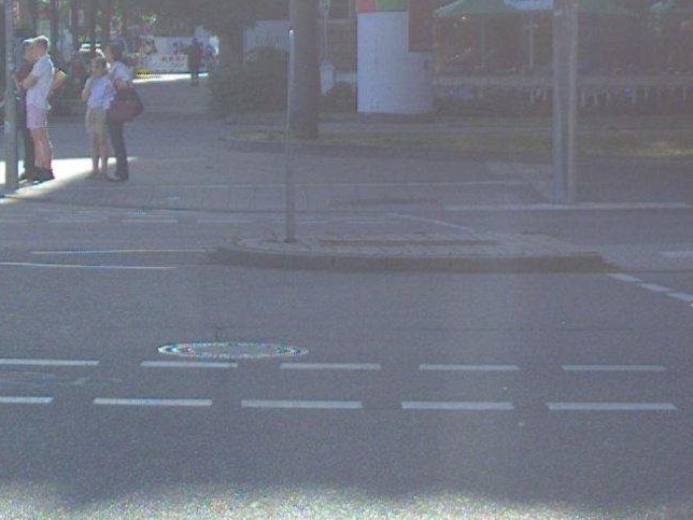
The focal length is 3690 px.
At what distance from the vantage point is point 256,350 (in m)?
19.1

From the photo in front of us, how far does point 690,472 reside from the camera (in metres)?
14.2

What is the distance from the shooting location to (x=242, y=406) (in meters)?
16.4

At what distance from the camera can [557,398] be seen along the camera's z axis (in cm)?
1690

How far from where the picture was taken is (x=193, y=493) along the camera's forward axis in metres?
13.2

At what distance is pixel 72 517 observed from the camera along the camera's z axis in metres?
12.5

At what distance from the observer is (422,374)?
59.2 feet

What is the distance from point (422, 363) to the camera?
731 inches
